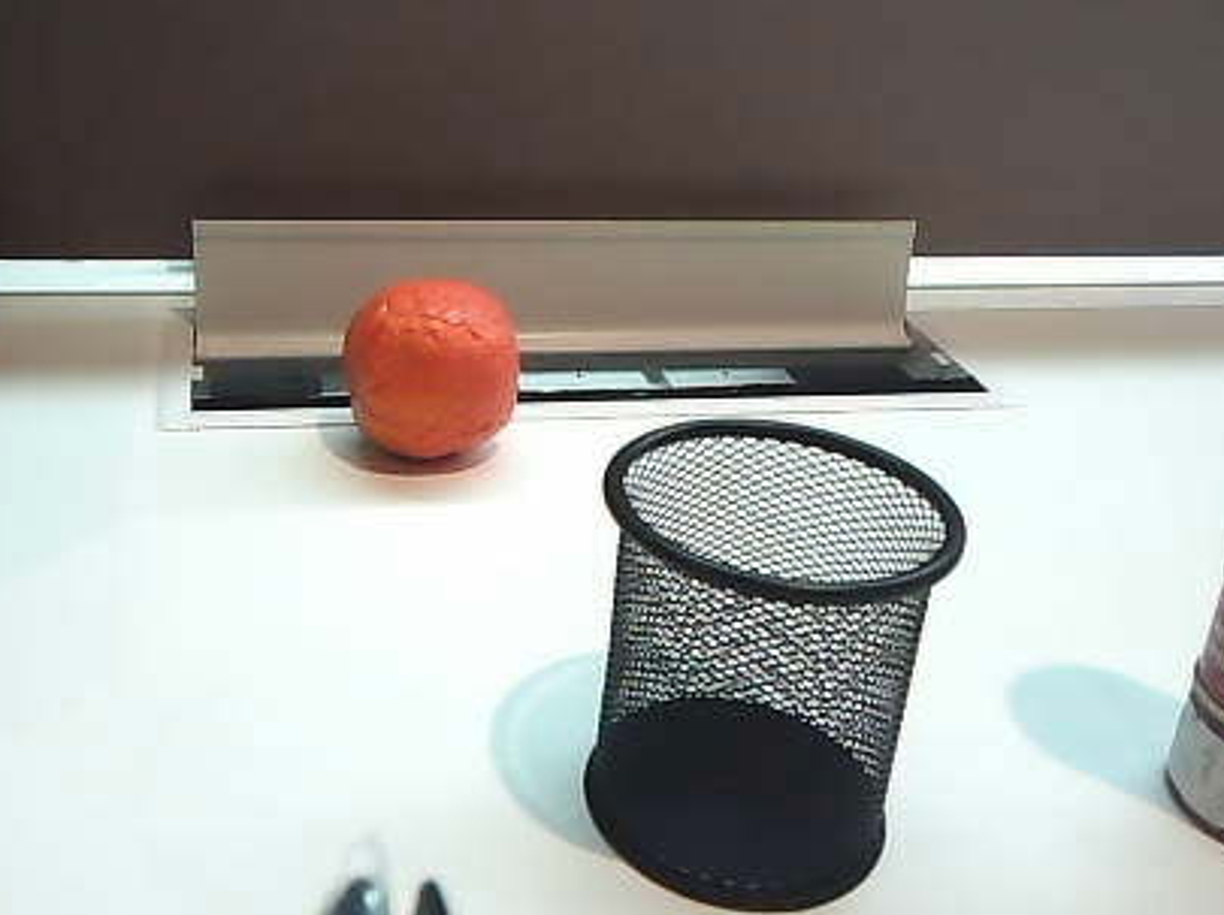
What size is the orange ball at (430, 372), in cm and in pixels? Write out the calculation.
Real size ≈ 7.0 cm
Edges: (430, 279), (430, 457)
Size in pixels = 457 − 279 = 178 px
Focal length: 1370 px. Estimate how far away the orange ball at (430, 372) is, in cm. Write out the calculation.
Distance from the camera = focal length × real size / size in pixels = 1370 × 7.0 / 178 = 53.9 cm
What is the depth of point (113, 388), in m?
0.60
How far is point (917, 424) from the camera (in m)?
0.62
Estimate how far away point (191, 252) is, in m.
0.68
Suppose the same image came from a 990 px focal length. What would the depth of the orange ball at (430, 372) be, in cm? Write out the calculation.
Distance from the camera = focal length × real size / size in pixels = 990 × 7.0 / 178 = 38.9 cm
